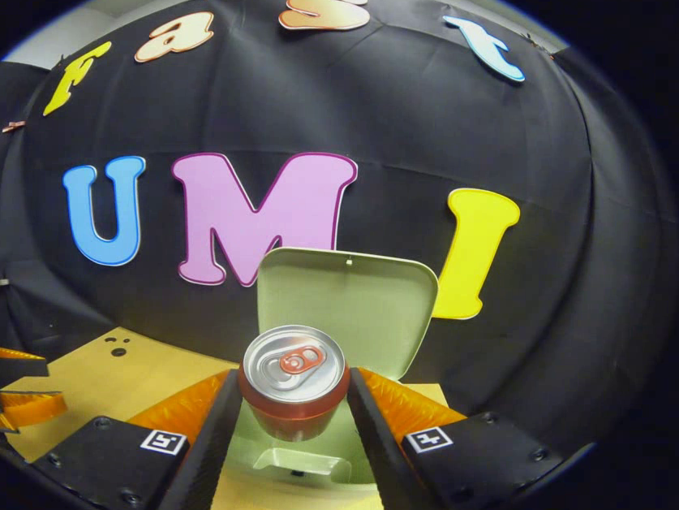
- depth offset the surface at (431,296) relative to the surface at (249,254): -222 mm.
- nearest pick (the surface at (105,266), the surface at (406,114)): The surface at (406,114).
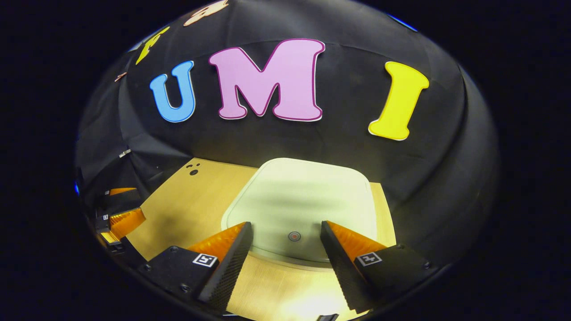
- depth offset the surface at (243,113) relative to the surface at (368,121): 73 mm.
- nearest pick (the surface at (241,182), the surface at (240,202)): The surface at (240,202).
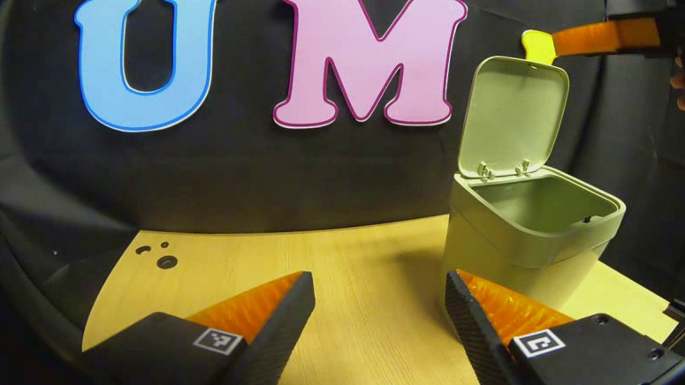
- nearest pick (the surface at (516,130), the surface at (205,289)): The surface at (516,130).
